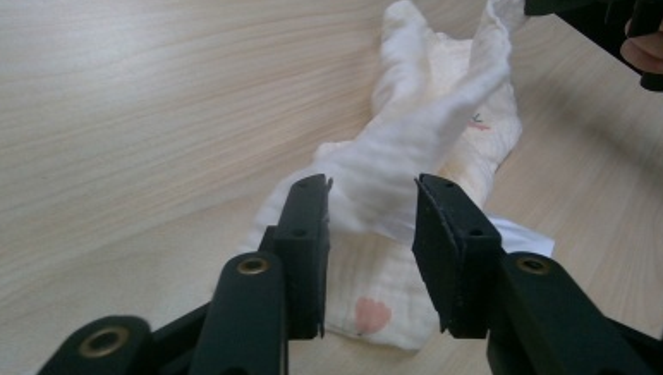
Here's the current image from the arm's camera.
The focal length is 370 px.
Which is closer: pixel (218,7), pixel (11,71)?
Pixel (11,71) is closest.

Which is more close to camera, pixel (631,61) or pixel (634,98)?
Pixel (631,61) is closest.

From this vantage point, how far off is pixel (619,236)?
Maybe 249mm.

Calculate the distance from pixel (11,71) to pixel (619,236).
About 365mm apart.

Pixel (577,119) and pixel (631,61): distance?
Roughly 66mm in a straight line.

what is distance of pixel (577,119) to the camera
The depth is 330mm.

